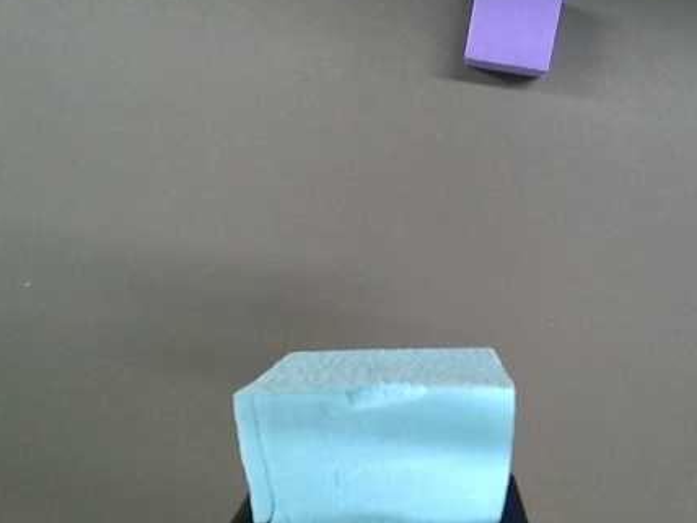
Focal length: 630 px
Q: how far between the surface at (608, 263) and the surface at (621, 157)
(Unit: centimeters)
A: 9 centimeters.
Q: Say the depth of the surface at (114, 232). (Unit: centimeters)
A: 60 centimeters.
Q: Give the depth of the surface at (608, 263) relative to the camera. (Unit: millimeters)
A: 520 millimeters.
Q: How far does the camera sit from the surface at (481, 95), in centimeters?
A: 52 centimeters.
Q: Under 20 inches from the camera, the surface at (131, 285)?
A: No.
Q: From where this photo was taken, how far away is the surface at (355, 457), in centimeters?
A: 14 centimeters.
